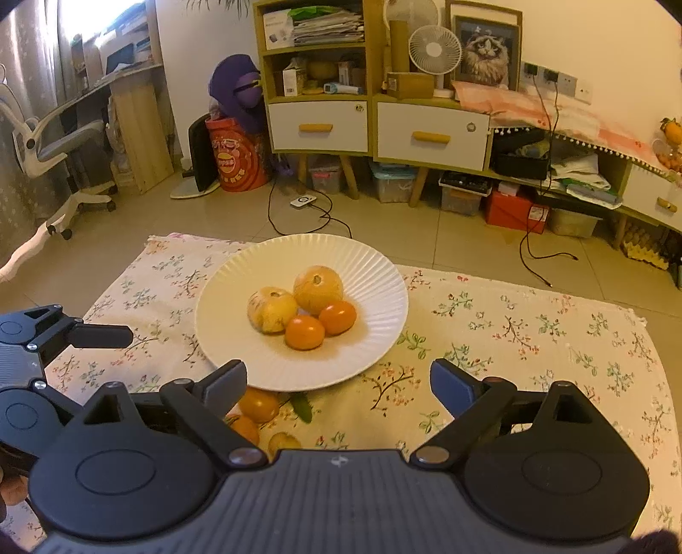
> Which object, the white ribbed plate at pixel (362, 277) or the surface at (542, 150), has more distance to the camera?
the surface at (542, 150)
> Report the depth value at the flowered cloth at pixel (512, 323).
0.309 m
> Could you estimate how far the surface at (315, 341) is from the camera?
0.284 m
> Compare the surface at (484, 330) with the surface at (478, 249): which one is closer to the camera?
the surface at (484, 330)
